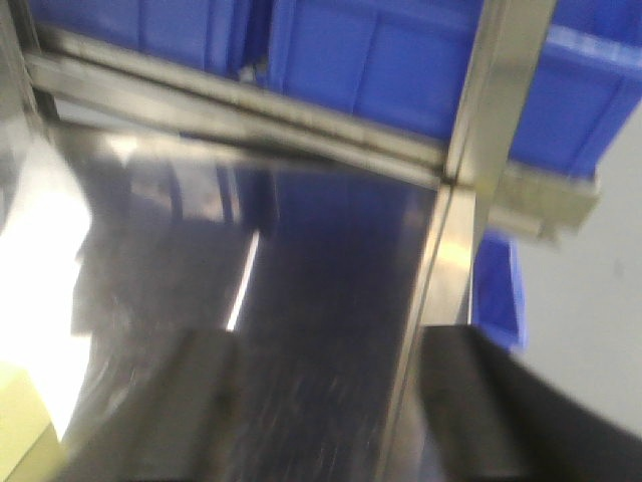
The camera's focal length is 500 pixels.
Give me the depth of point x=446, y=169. 605 mm
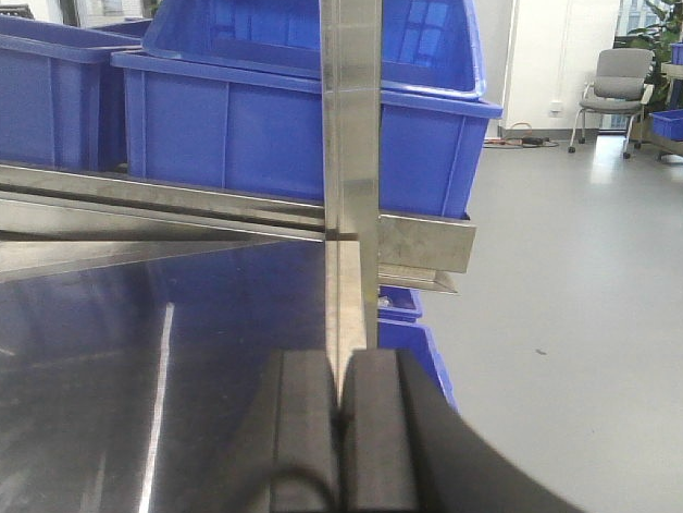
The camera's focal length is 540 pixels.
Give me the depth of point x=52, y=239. 658 mm
